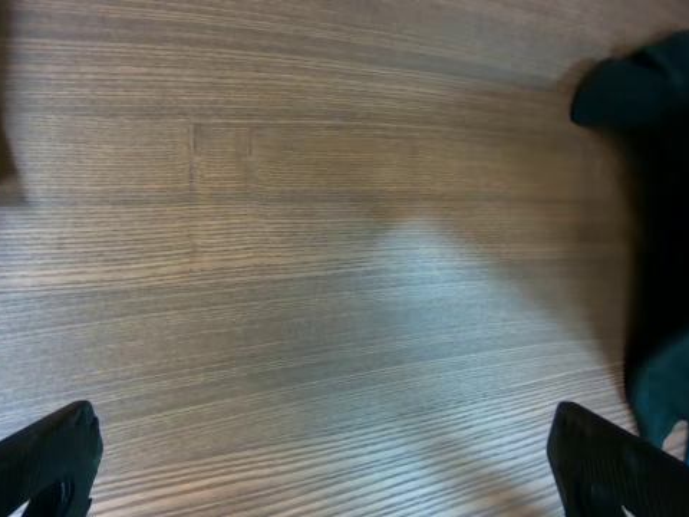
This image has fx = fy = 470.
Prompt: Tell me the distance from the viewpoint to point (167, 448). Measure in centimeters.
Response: 29.8cm or so.

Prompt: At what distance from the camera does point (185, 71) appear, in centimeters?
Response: About 28.3cm from the camera.

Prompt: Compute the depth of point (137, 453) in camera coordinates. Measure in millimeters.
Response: Roughly 290mm.

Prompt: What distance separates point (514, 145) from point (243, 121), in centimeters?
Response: Roughly 24.0cm in a straight line.

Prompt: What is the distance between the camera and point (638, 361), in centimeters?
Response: Around 51.2cm.

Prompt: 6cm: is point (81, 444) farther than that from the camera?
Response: Yep

